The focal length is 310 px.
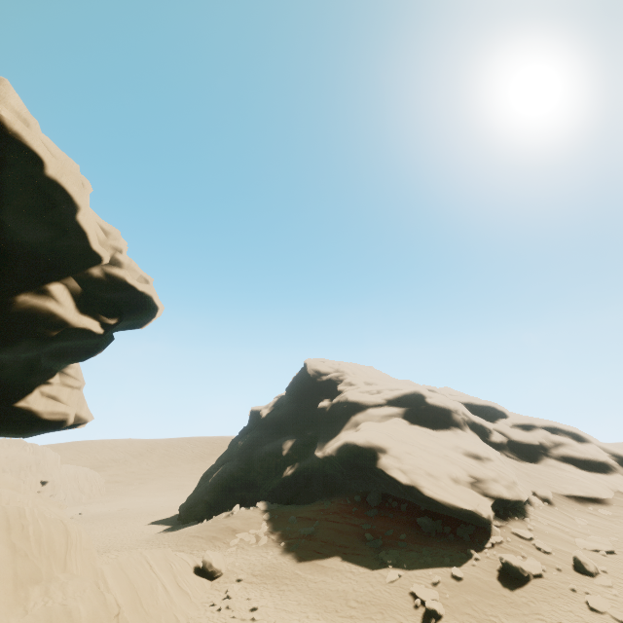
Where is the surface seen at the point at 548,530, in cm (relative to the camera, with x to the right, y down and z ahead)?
(1603, 1478, 2106)

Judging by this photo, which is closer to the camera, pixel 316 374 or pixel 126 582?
pixel 126 582

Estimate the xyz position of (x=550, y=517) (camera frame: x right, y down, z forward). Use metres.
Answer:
(17.54, 15.11, 22.86)

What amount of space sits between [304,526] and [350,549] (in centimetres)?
543

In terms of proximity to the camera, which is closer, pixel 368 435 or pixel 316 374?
pixel 368 435

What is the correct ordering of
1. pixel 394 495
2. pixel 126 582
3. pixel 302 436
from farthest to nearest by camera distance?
pixel 302 436 > pixel 394 495 > pixel 126 582

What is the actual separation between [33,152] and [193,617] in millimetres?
21342

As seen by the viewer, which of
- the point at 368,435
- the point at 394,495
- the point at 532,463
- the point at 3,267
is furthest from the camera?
the point at 532,463

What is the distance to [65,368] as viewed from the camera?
10633 mm

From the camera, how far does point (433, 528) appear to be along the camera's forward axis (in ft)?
69.5

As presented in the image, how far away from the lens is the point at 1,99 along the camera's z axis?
5.45 m

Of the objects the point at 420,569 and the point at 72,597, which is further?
the point at 420,569

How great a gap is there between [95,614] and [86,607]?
41 centimetres

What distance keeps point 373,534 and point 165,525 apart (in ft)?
94.4

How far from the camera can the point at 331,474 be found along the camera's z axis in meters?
30.4

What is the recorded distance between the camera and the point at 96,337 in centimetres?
998

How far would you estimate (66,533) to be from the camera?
15.3m

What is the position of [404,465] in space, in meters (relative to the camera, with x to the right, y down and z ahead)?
(7.27, 12.06, 24.34)

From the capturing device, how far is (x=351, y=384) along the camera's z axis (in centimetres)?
4347

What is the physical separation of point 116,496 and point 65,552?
74.1 m

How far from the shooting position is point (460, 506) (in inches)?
800

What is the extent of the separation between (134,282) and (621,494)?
4061 cm

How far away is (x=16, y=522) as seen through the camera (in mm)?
13406
